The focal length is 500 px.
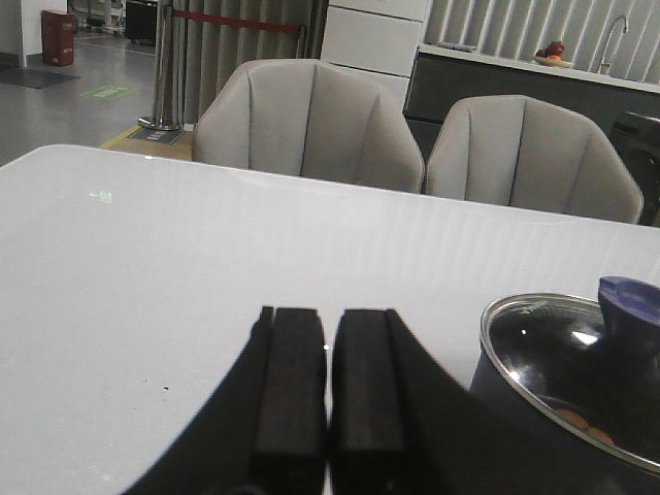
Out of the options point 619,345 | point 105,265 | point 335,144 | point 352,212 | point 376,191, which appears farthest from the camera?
point 335,144

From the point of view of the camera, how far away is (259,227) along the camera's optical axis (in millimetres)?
651

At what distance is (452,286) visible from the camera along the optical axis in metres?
0.587

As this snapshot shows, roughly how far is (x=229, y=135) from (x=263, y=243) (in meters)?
0.487

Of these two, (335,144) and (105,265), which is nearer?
(105,265)

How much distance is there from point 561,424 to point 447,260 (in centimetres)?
40.0

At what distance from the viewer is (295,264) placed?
0.572 m

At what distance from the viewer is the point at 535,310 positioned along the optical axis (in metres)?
0.381

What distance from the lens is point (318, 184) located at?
2.815 ft

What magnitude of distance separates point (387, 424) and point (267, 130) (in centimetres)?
105.7

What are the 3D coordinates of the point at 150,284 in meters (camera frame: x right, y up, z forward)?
(-0.173, -0.057, 0.486)

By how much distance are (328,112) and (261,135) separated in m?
0.160

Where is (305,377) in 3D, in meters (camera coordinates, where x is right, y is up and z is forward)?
(-0.004, -0.026, 0.084)

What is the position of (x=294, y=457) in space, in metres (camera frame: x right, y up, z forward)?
(-0.005, -0.032, 0.071)

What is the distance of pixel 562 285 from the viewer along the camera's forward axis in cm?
64.0

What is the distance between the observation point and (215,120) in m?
1.006

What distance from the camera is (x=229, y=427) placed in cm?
7.1

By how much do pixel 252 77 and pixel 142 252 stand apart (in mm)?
636

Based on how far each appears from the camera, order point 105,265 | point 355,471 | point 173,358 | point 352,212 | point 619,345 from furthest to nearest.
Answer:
point 352,212, point 105,265, point 173,358, point 619,345, point 355,471

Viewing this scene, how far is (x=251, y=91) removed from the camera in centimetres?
107.3

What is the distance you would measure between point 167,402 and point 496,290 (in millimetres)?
395

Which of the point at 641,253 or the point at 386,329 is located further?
the point at 641,253

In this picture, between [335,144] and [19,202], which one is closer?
[19,202]
